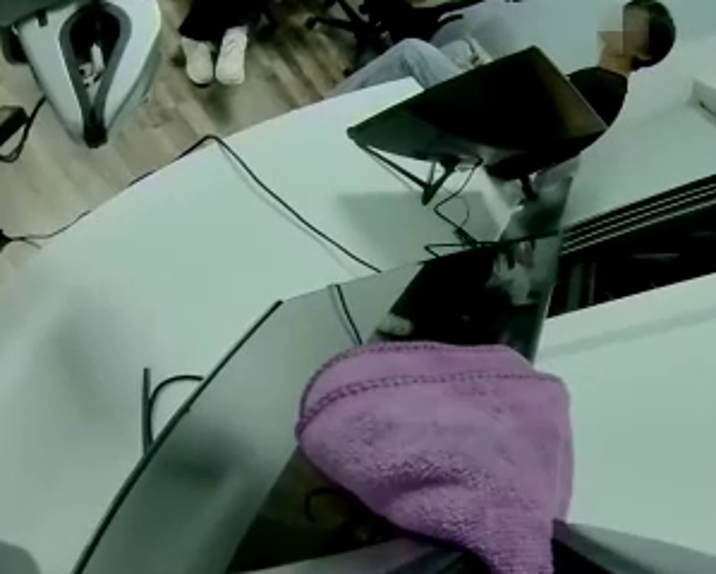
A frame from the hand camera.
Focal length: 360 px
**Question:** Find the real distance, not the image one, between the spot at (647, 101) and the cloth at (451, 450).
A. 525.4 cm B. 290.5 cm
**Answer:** B

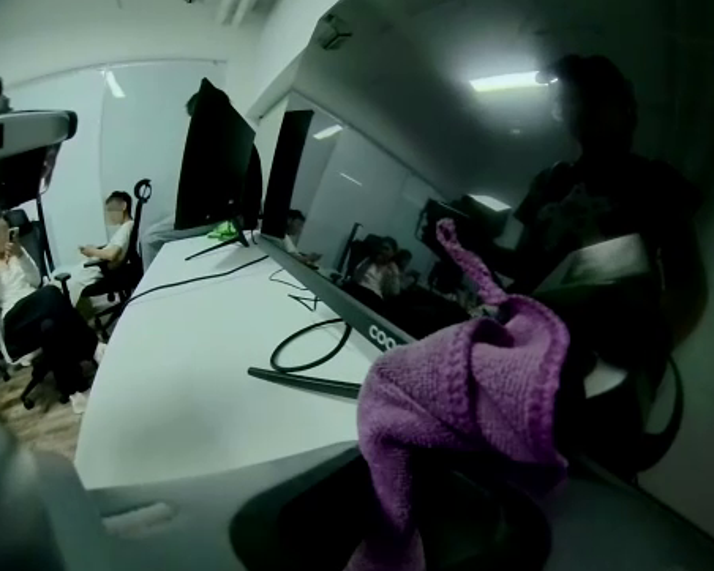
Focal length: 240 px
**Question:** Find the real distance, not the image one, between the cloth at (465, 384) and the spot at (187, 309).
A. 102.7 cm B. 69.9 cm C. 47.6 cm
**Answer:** C

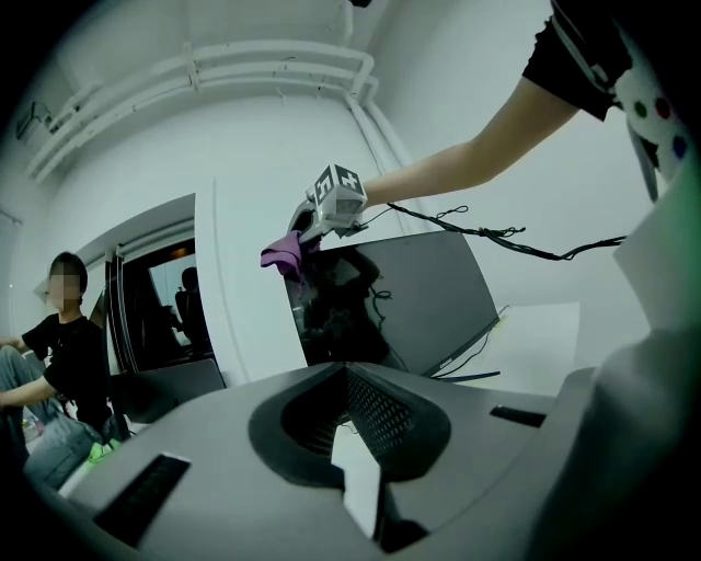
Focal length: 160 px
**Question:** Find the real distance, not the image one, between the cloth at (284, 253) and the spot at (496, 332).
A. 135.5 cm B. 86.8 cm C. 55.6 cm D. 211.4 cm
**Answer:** B

